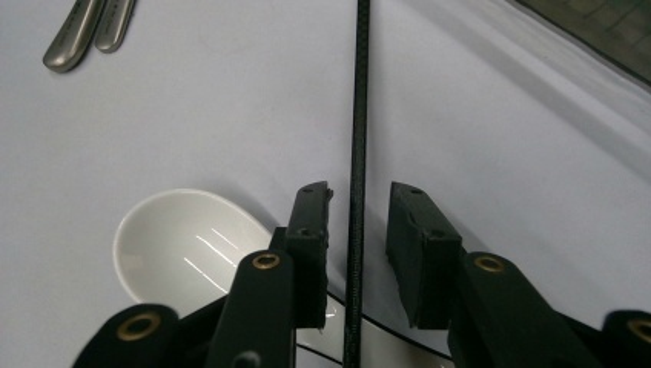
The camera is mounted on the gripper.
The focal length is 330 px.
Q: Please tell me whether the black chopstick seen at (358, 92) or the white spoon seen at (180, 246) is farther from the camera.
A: The black chopstick.
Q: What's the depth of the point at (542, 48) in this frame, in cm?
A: Approximately 14cm.
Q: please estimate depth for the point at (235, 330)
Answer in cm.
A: Approximately 5cm.
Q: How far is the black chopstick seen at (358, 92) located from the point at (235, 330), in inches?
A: Approximately 4in.
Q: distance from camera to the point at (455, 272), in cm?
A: Approximately 7cm.
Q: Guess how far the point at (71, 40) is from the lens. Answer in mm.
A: Approximately 168mm.
